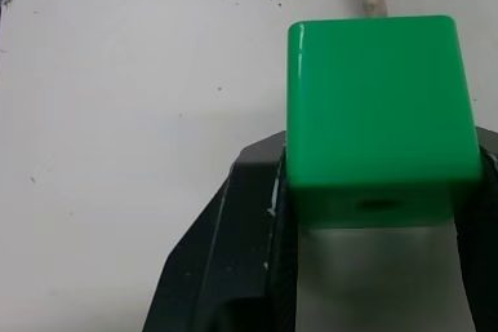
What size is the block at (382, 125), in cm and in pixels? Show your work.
Real size ≈ 3.5 cm
Edges: (378, 18), (386, 226)
Size in pixels = sqrt((386 - 378)^2 + (226 - 18)^2) = 208 px
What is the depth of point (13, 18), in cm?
11.4
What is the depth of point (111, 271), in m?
0.093
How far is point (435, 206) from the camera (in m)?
0.079
